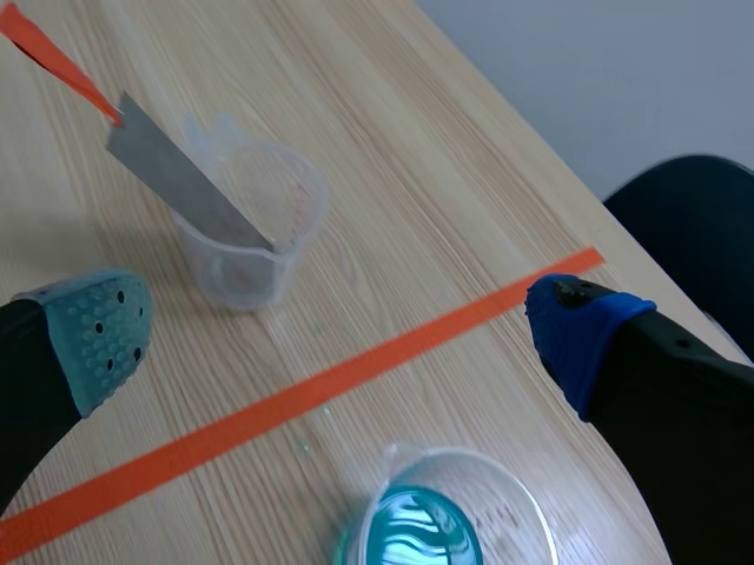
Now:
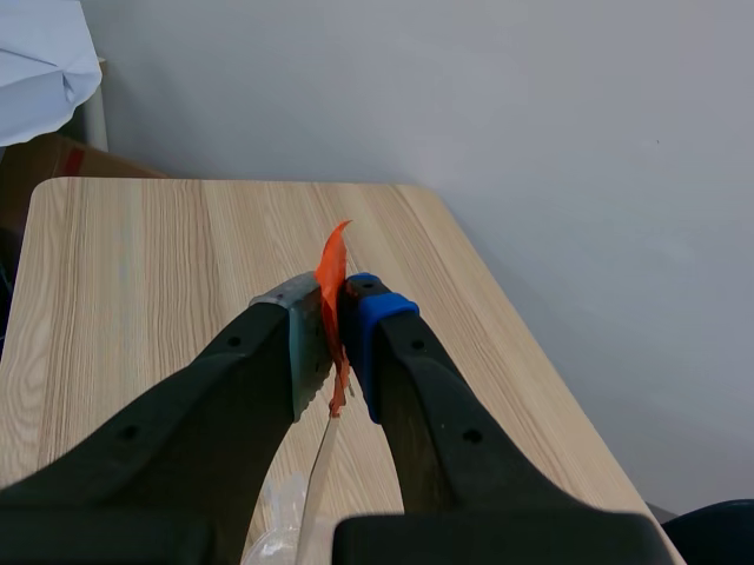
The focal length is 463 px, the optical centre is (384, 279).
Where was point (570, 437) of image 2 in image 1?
[508, 130]
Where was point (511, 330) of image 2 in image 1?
[441, 47]
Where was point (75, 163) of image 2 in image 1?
out of view
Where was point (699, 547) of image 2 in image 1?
[627, 216]
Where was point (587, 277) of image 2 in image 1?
[516, 21]
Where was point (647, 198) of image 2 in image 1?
out of view
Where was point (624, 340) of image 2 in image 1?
[556, 95]
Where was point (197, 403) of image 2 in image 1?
on the gripper
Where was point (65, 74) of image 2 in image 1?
out of view
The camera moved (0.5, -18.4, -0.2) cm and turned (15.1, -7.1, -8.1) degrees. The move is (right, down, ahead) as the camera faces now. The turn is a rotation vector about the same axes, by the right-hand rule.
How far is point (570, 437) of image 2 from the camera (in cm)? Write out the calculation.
Same point in image 1: (508, 130)
Lens distortion: small
Corrected for the turn = (508, 130) rotated by (-15.1, 7.1, 8.1) degrees = (577, 276)
Parallax in y = 276 - 437 = -161 px
Pixels from centre = 276 - 279 = -3 px
Depth = (focal length * move down - pixels from centre * move ahead) / parallax = (463 * (-18.4) - (-3) * (-0.2)) / (-161) = (-8519.2 - 0.6) / (-161) = -8519.8 / (-161) = 52.9 cm
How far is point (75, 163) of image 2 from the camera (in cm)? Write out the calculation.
Same point in image 1: out of view, so can't triangulate
Estimated depth ≈ 83.1 cm
